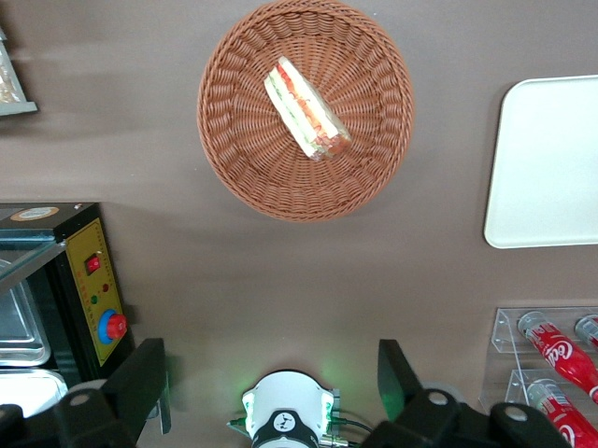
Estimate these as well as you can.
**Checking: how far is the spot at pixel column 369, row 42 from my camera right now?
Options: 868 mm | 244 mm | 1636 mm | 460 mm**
460 mm

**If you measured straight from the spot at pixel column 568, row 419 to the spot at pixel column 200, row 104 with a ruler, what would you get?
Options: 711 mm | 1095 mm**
711 mm

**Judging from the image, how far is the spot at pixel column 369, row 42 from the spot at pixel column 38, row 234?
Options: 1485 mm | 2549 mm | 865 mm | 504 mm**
504 mm

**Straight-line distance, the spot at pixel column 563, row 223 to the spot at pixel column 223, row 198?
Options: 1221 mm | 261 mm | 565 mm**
565 mm

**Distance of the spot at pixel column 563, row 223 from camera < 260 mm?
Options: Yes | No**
No

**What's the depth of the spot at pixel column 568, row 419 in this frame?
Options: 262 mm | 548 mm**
548 mm

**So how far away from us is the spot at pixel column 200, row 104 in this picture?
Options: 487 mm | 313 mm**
487 mm

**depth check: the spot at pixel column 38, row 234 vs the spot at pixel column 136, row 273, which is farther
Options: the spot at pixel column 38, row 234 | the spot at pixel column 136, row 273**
the spot at pixel column 136, row 273

